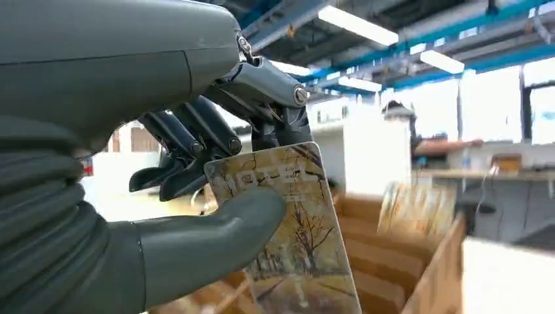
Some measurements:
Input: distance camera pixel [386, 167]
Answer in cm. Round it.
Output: 62 centimeters
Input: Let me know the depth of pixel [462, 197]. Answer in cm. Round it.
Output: 218 centimeters
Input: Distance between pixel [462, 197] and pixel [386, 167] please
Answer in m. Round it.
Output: 1.98 meters
